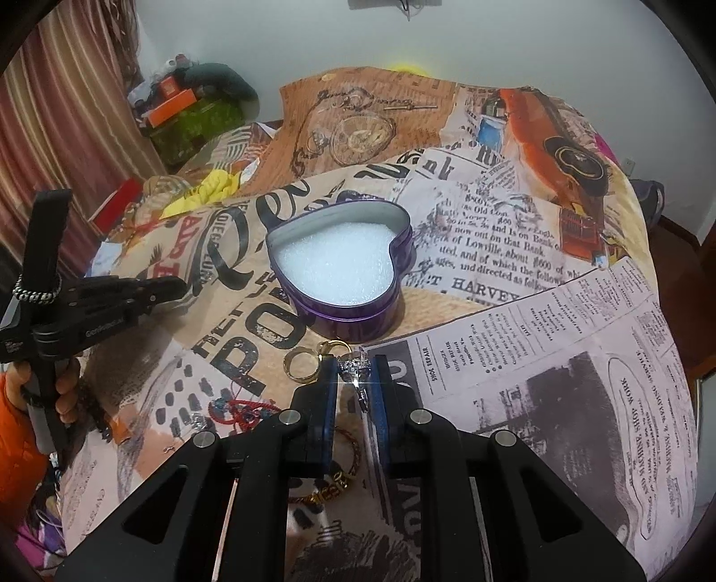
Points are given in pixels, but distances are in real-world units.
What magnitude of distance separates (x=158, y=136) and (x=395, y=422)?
1.835 m

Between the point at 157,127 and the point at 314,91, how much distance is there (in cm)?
122.0

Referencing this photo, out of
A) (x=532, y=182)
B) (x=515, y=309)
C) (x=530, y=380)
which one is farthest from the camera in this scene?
(x=532, y=182)

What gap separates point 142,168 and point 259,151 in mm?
1118

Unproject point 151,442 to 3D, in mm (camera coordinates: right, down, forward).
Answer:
(-117, 87, 115)

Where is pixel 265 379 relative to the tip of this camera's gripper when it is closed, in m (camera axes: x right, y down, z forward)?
(-0.049, 0.012, 0.021)

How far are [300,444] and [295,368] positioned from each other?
0.286ft

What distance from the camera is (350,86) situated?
0.455 m

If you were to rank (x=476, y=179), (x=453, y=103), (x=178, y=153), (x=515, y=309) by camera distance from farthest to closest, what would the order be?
(x=178, y=153)
(x=453, y=103)
(x=476, y=179)
(x=515, y=309)

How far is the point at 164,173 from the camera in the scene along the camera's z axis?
4.533ft

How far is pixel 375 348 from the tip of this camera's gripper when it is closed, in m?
0.035

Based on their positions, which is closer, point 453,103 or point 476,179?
point 476,179

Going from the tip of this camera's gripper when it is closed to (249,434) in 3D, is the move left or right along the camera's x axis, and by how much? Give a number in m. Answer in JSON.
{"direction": "left", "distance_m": 0.031}

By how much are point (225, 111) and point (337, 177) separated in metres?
1.545

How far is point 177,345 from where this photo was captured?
18.2 cm

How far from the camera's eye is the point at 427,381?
0.450 ft

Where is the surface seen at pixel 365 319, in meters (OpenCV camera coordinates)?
(0.009, 0.013, 0.149)

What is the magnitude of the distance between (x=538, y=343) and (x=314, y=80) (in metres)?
0.641

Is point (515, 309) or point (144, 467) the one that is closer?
point (144, 467)

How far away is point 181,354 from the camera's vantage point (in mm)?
167

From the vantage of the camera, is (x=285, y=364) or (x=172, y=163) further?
(x=172, y=163)

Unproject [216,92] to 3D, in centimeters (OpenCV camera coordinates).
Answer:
(-74.9, -114.9, 111.5)

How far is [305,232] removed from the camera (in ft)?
0.639

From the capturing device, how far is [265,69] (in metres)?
1.107

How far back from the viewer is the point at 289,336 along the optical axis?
0.170 meters

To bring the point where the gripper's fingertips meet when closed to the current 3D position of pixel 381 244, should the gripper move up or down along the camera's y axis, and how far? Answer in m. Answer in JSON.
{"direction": "up", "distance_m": 0.072}

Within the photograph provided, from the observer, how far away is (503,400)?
120 millimetres
